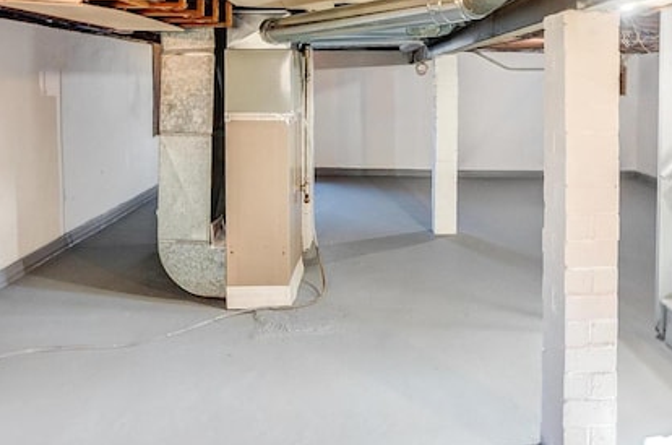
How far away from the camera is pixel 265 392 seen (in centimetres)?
350

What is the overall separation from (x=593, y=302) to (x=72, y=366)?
2503 mm

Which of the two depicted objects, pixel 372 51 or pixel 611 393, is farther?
pixel 372 51

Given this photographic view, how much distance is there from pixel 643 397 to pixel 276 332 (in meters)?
1.95

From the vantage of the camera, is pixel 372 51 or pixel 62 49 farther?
pixel 372 51

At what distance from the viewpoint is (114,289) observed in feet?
17.5

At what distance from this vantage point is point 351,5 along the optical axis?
355cm

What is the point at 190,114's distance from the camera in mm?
4950

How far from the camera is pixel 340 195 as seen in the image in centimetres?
955

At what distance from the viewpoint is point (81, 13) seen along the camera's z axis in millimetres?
4083

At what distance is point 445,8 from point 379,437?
1626 mm

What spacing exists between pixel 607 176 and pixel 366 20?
4.50 feet

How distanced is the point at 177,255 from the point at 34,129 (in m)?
1.67

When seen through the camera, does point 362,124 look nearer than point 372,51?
No

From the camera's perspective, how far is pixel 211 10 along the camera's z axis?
13.6ft

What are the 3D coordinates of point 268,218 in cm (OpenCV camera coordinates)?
(-40, -2, 488)

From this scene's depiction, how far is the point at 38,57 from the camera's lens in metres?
5.93

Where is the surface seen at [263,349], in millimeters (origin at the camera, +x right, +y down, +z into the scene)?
(-362, 644, 4080)

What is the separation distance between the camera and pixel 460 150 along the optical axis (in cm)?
1099

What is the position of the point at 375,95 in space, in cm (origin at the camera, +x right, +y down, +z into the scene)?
(56, -179, 1122)

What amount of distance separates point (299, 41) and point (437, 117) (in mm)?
2919

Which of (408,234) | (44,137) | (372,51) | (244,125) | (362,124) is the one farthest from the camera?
(362,124)

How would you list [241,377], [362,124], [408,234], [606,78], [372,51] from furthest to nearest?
[362,124]
[372,51]
[408,234]
[241,377]
[606,78]
